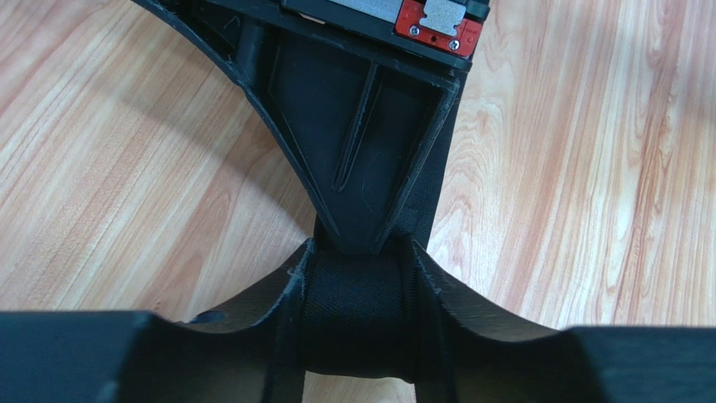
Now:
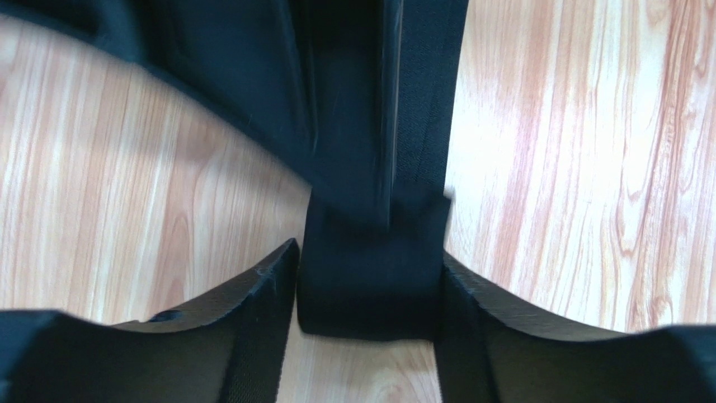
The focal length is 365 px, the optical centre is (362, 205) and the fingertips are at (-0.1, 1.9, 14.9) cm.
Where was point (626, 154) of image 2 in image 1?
[607, 254]
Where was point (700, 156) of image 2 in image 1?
[655, 272]
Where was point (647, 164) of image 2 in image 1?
[620, 267]
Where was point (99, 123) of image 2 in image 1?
[160, 100]
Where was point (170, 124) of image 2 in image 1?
[231, 127]
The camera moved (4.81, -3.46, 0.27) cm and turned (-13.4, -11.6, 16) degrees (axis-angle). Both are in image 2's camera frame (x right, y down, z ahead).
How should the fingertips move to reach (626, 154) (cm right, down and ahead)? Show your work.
Match in image 1: (607, 254)
Lens distortion: small
Without the rotation = (607, 254) rotated by (13.4, 11.6, -16) degrees = (731, 74)
Parallax in x = 731 - 626 = 105 px
Pixels from centre = 731 - 362 = 369 px
Depth = (focal length · move right - pixels from centre · move ahead) / parallax = (365 · 4.81 - 369 · 0.27) / 105 = (1755.65 - 99.63) / 105 = 1656.02 / 105 = 15.8 cm
Right of the camera ≈ 11.6 cm
Down from the camera ≈ -2.2 cm
Offset = (right, down, depth) - fingertips = (11.6, -2.2, 15.8) - (-0.1, 1.9, 14.9) = (11.7, -4.1, 0.9) cm
Between the fingers? no
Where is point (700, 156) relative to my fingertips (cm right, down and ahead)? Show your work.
Match in image 1: (655, 272)
Lens distortion: small
Without the rotation = (655, 272) rotated by (13.4, 11.6, -16) degrees = (803, 77)
Parallax in x = 803 - 700 = 103 px
Pixels from centre = 803 - 362 = 441 px
Depth = (focal length · move right - pixels from centre · move ahead) / parallax = (365 · 4.81 - 441 · 0.27) / 103 = (1755.65 - 119.07) / 103 = 1636.58 / 103 = 15.9 cm
Right of the camera ≈ 14.9 cm
Down from the camera ≈ -2.1 cm
Offset = (right, down, depth) - fingertips = (14.9, -2.1, 15.9) - (-0.1, 1.9, 14.9) = (15.0, -4.0, 1.0) cm
Between the fingers? no
